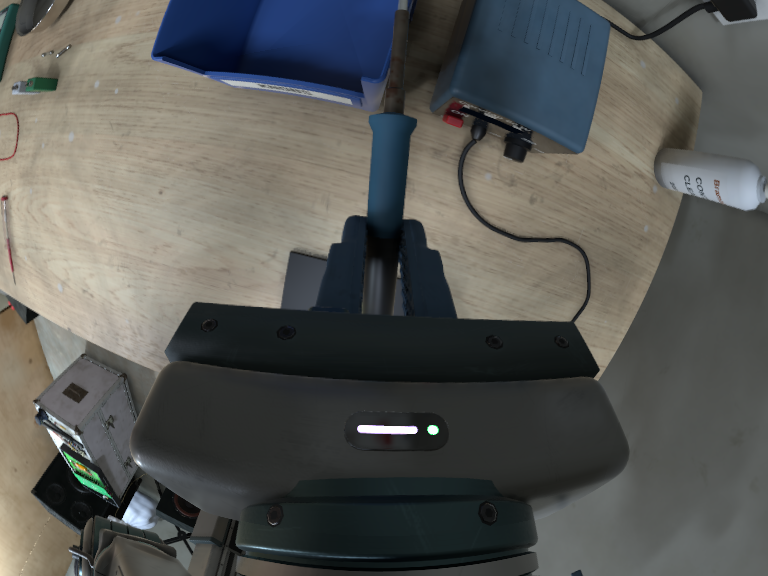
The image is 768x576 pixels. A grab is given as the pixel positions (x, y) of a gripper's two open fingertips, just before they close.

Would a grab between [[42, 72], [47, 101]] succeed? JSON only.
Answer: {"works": true}

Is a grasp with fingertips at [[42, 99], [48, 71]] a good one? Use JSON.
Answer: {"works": true}

